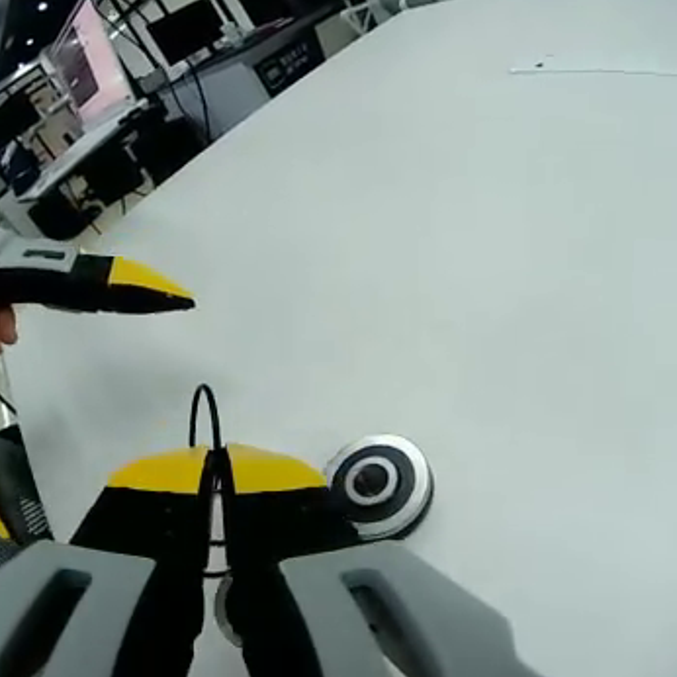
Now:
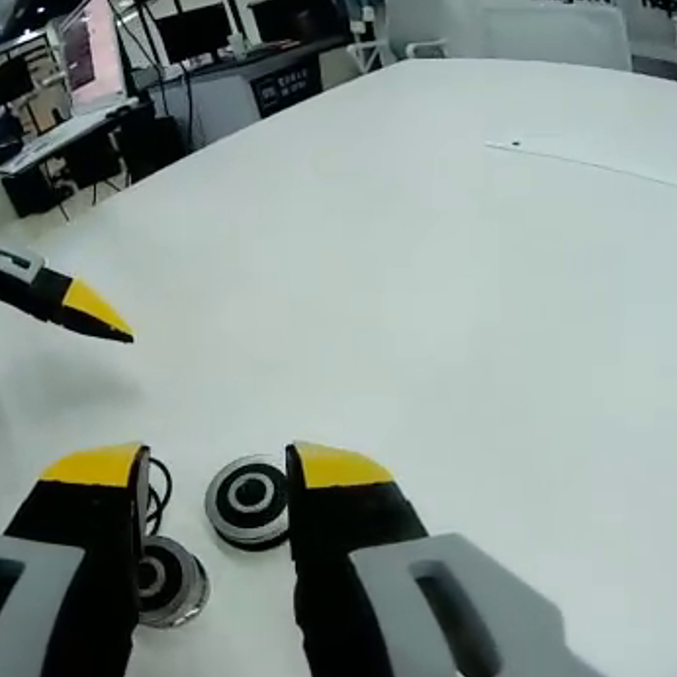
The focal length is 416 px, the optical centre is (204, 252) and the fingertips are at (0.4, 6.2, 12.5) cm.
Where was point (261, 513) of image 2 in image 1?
[386, 503]
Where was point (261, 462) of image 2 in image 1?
[373, 444]
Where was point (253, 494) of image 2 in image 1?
[373, 482]
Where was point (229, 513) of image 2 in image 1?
[351, 508]
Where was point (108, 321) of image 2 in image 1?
[162, 289]
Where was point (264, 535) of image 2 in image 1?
[394, 527]
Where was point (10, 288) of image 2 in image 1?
[49, 284]
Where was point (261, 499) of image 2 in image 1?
[383, 487]
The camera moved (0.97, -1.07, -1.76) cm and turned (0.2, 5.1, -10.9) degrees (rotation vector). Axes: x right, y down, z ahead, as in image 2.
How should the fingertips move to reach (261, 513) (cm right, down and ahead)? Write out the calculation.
Same point in image 1: (386, 503)
Lens distortion: too large to triangulate
Depth by eye ≈ 13.9 cm
Right of the camera ≈ 2.2 cm
Down from the camera ≈ 10.2 cm
From the fingertips = (right, down, depth) - fingertips = (2.2, 10.2, 13.9) - (0.4, 6.2, 12.5) = (1.8, 4.0, 1.4) cm
If I closed now, would that point be between the fingertips? no
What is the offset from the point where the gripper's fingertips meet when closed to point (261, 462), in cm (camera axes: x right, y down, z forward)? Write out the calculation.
Same point in image 1: (373, 444)
Lens distortion: too large to triangulate
Depth by eye ≈ 16.1 cm
Right of the camera ≈ 2.4 cm
Down from the camera ≈ 9.0 cm
From the fingertips = (right, down, depth) - fingertips = (2.4, 9.0, 16.1) - (0.4, 6.2, 12.5) = (2.0, 2.8, 3.6) cm
If I closed now, would that point be between the fingertips? no
